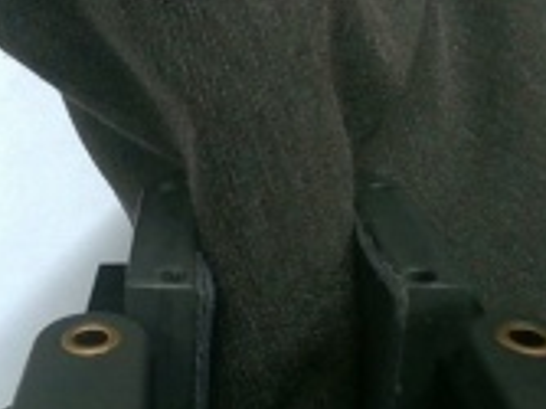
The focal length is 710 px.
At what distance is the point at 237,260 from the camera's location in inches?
3.39

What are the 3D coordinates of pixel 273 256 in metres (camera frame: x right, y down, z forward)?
(0.000, 0.006, 0.087)

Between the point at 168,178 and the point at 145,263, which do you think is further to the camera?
the point at 168,178

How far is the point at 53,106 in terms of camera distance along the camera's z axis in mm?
288

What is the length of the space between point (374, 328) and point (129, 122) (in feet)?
0.149

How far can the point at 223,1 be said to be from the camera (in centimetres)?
8.3

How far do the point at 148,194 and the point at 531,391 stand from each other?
58mm

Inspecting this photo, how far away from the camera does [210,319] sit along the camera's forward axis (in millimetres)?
85

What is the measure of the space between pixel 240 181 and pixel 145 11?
0.91 inches

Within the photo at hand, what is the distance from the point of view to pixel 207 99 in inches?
3.34

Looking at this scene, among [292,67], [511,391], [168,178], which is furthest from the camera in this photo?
[168,178]

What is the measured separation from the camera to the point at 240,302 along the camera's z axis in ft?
0.283

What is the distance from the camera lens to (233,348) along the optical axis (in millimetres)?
86

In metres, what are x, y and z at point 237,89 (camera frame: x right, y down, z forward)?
(-0.005, -0.014, 0.085)

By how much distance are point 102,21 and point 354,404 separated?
0.188 ft

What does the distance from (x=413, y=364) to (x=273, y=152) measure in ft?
0.096

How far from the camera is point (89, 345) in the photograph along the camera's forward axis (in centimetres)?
7.1

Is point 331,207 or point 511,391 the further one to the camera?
point 331,207

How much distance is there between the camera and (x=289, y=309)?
8.7 cm

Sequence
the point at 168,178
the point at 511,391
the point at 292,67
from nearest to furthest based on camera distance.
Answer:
1. the point at 511,391
2. the point at 292,67
3. the point at 168,178

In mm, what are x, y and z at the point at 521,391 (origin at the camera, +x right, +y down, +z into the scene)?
(22, 17, 67)
